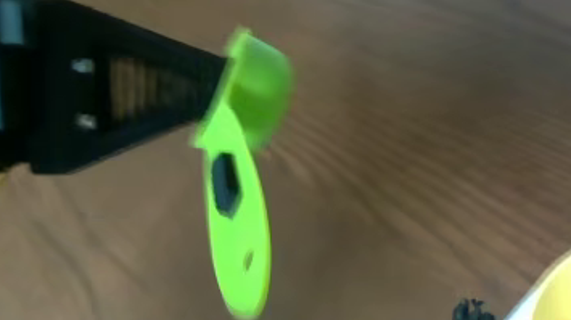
### How far is the spot at (x=124, y=296) from where the picture was taken? Answer in inches.
20.7 in

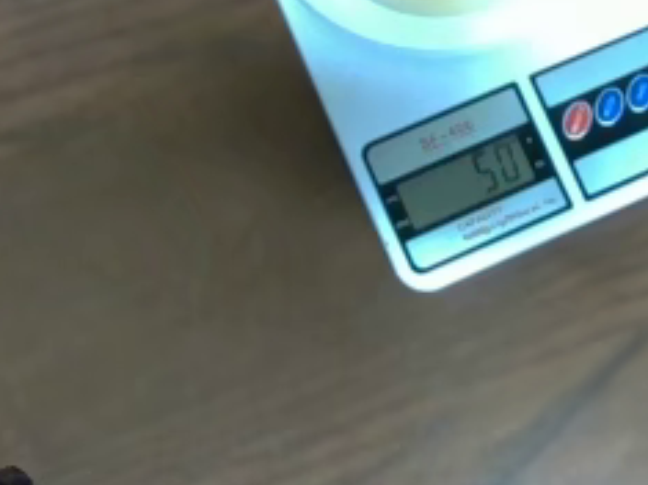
### How far is the spot at (x=84, y=282) from where the picture was taken? Answer in inches.
15.0 in

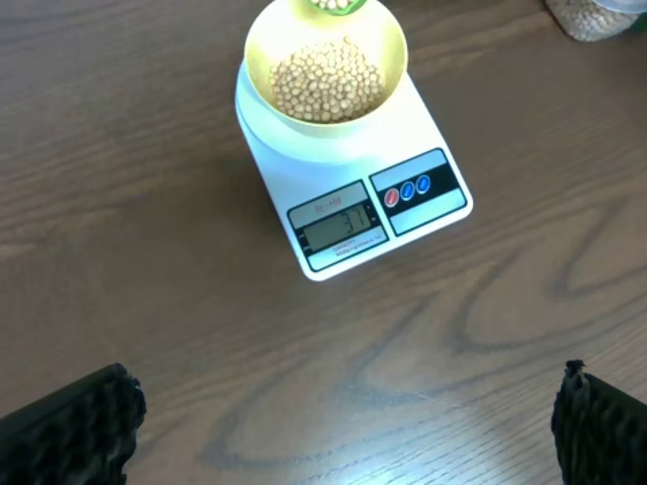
### How far is the spot at (x=541, y=155) from where the picture was taken? Answer in inches.
14.9 in

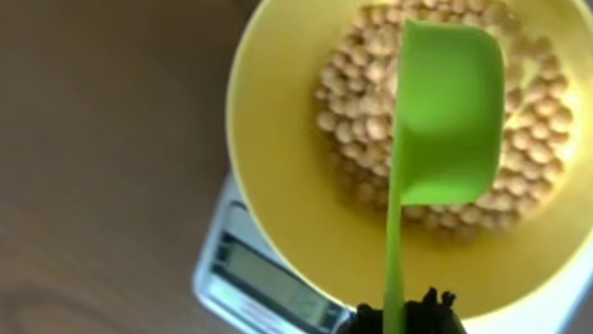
### How far is the spot at (x=138, y=279) from where the picture was taken? Answer in inches.
13.3 in

